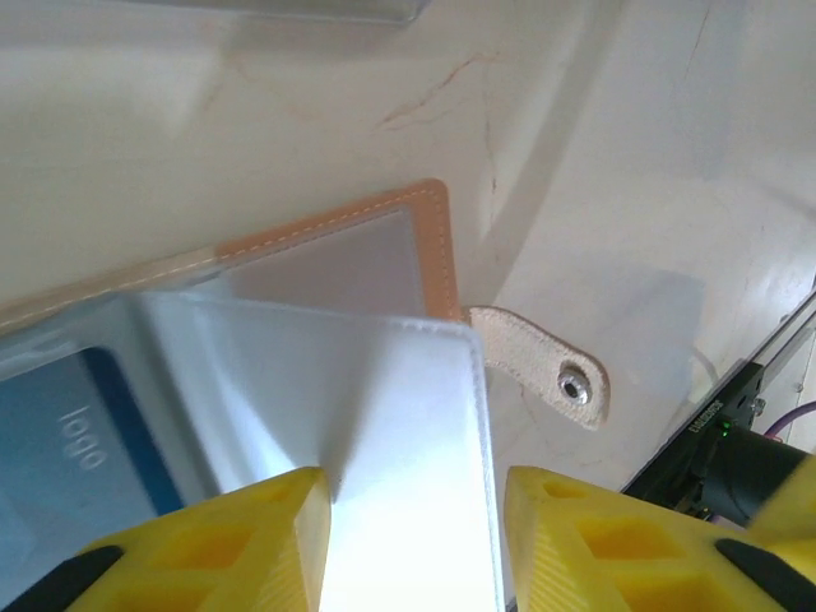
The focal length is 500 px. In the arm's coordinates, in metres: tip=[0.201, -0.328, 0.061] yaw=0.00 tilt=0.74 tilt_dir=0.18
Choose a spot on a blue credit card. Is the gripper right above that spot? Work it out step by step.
Blue credit card: pixel (83, 471)
Where the gripper would land: (417, 491)
Gap right in the image ≈ -0.046 m
Gap up in the image ≈ 0.011 m
Image right, in the arm's axes = (cos(yaw), sin(yaw)) = (cos(0.00), sin(0.00)) = (1.000, 0.000)
Image up, in the arm's axes = (-sin(yaw), cos(yaw)) = (0.000, 1.000)
Move = gap right * image right + gap up * image up = -0.046 * (1.000, 0.000) + 0.011 * (0.000, 1.000) = (-0.046, 0.011) m
Target = tip + move = (0.201, -0.328) + (-0.046, 0.011) = (0.155, -0.317) m
Length of the move = sqrt((-0.046)^2 + 0.011^2) = 0.047 m
Lined up (within 0.02 m)? 0.047 >= 0.02, so no
